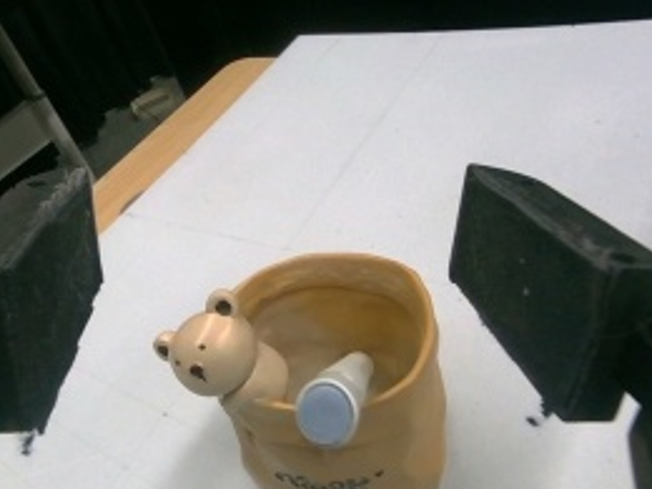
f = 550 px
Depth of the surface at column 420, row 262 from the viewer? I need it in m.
0.300 m.
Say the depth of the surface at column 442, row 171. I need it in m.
0.353 m.
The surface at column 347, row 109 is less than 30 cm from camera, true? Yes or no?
No.
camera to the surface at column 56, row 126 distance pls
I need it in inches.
60.1 in.
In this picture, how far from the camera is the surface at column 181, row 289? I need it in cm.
32.5 cm.
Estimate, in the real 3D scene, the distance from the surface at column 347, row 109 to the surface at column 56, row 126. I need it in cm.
138.4 cm.
